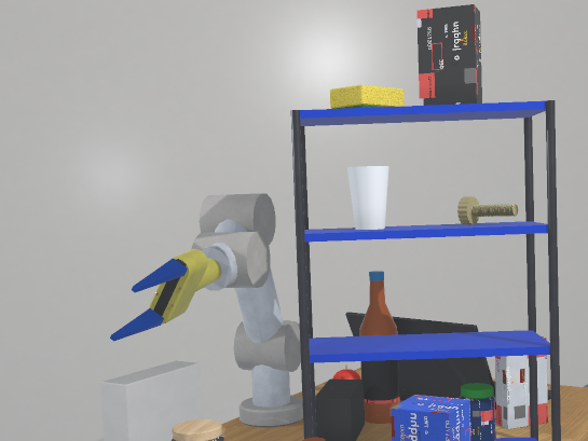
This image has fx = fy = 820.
Depth check: is the spot at <279, 384> in front of the sponge at pixel <366, 97> from the camera's point of view? Write 1 for yes and 0 for no.
Answer: 0
What distance separates the bolt at pixel <475, 210> from the camera? Use m. A rough figure will do. Leave out the unit.
Answer: 1.4
In terms of distance to the camera, which is greater: the jar at pixel <481, 415> or the spot at <287, 391>?
Answer: spot at <287, 391>
